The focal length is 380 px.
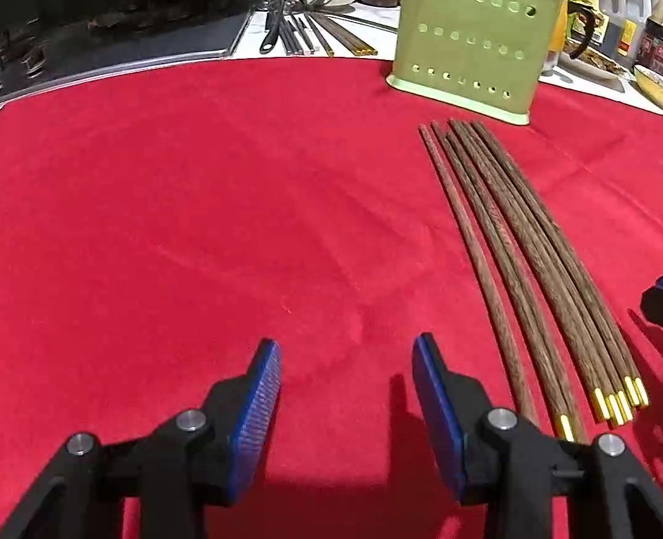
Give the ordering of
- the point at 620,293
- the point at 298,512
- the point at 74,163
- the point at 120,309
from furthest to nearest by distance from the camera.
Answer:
the point at 74,163 > the point at 620,293 > the point at 120,309 > the point at 298,512

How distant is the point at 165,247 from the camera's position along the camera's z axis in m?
0.185

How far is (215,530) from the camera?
105mm

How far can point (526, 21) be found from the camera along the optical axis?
229 millimetres

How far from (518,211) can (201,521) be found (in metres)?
0.225

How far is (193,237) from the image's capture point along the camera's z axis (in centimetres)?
19.1

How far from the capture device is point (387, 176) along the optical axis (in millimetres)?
232

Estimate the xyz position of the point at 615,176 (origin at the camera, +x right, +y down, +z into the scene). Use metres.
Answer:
(0.253, -0.081, 0.263)

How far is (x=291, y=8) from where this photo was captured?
54.3cm

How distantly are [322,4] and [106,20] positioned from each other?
36.2 centimetres

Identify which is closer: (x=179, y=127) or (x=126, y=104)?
(x=179, y=127)

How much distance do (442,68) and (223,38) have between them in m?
0.283

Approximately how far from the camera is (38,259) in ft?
0.570

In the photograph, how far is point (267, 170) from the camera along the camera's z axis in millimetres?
229

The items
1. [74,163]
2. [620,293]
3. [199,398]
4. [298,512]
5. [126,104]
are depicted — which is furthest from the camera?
[126,104]

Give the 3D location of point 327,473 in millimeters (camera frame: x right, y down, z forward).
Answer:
(-2, 73, 123)

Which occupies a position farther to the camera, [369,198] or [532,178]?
[532,178]

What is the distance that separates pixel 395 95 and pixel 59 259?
0.294m

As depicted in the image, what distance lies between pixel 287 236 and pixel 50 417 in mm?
147

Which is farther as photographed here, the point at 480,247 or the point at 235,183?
the point at 235,183

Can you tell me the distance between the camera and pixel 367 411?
13.9 cm

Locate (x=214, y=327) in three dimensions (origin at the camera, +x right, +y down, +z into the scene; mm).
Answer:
(-50, 25, 158)
